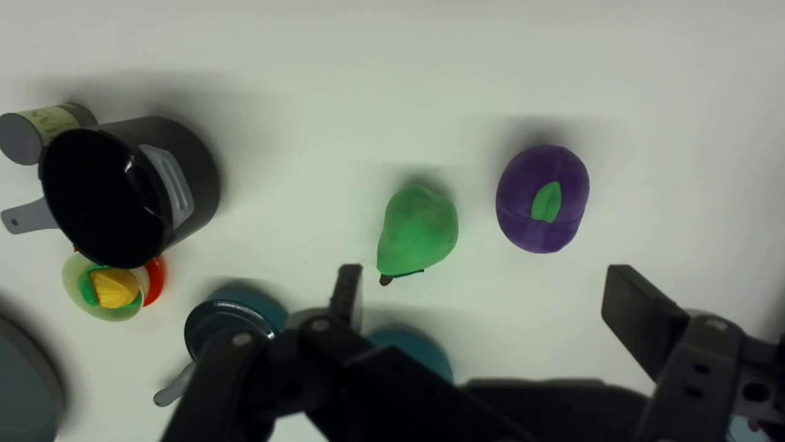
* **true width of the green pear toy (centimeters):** 5.9
